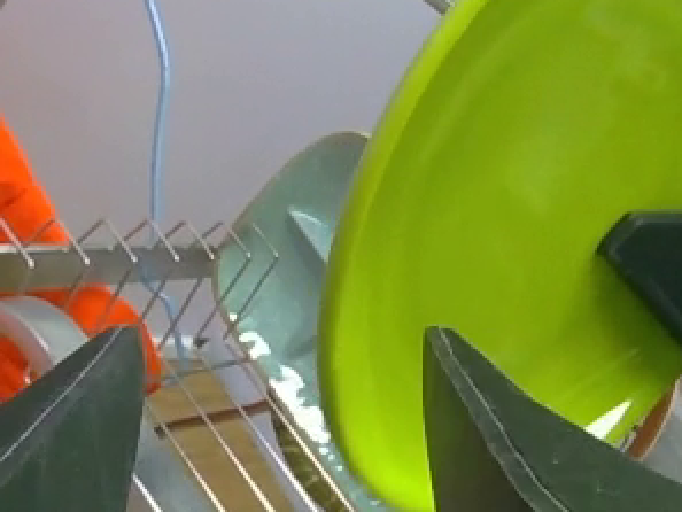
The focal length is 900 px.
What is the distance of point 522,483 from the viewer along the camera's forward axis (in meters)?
0.084

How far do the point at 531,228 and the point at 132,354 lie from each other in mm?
104

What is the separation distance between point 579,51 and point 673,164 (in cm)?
5.0

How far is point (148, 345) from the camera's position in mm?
505

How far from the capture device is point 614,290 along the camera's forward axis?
0.229 meters

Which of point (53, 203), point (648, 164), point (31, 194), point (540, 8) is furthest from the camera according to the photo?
point (53, 203)

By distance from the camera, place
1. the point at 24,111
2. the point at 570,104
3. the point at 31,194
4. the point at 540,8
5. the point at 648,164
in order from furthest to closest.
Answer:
the point at 24,111, the point at 31,194, the point at 648,164, the point at 570,104, the point at 540,8

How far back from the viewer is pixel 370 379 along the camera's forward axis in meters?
0.187

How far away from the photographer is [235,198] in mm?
962

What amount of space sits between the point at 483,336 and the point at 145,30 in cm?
57.9

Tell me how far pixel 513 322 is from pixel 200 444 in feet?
2.682

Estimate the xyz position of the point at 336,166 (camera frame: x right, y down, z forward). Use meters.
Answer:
(-0.003, -0.046, 0.459)

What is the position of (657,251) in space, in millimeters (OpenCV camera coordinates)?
(78, -1, 222)

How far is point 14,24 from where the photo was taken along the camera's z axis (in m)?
0.644

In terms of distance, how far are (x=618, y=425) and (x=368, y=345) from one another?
87 millimetres

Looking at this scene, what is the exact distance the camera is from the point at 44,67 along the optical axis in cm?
68.7

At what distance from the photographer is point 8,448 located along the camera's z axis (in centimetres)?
9.2

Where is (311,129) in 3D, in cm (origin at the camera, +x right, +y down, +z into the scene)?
(-3.2, -13.3, 94.7)

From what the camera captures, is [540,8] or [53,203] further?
[53,203]

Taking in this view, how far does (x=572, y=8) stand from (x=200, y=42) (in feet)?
2.031

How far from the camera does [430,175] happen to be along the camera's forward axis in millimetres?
180

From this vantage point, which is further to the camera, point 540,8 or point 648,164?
point 648,164
